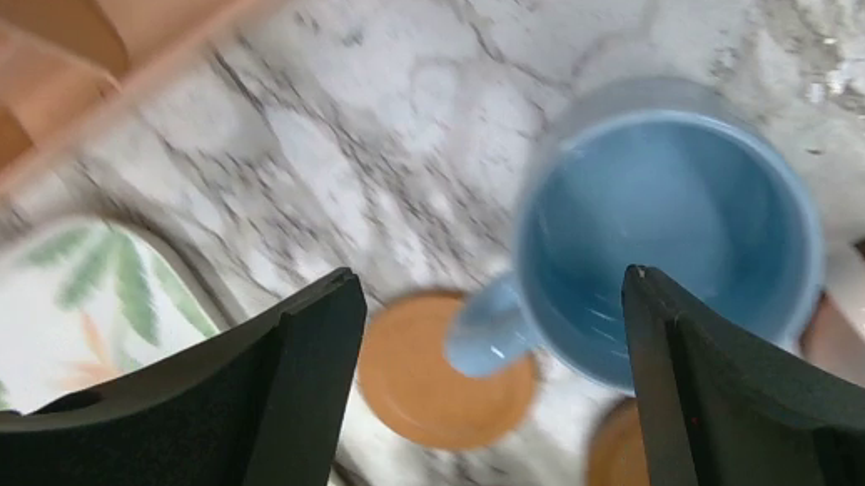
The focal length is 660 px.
[request] gripper has to go left to reach the light blue cup?
a. No
b. Yes
[reply] a.
[request] gripper has to go left to reach the leaf-patterned tray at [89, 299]?
a. No
b. Yes
[reply] b.
[request] After going 200 mm forward, am I still short of the leaf-patterned tray?
a. No
b. Yes
[reply] a.
[request] How far should the end effector advance along its axis to be level with the light blue cup?
a. 408 mm
b. 94 mm
c. 196 mm
d. 849 mm
[reply] b.
